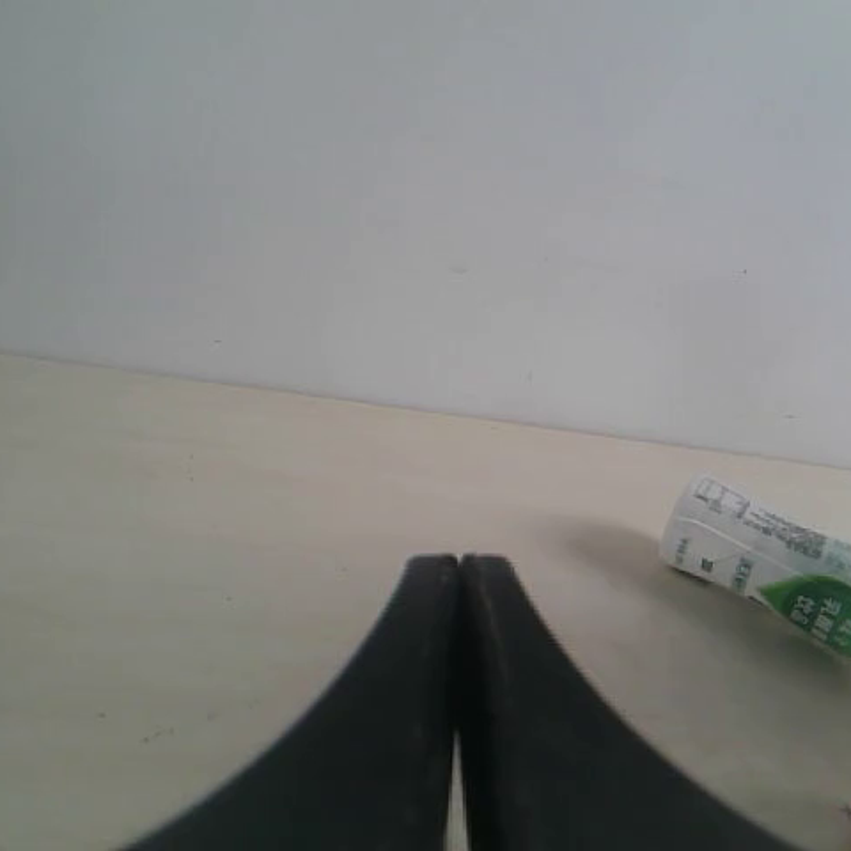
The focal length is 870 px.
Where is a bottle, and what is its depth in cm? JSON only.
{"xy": [846, 594], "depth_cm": 51.0}
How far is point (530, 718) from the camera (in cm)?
7.7
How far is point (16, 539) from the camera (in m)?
0.460
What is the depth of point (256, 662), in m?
0.417
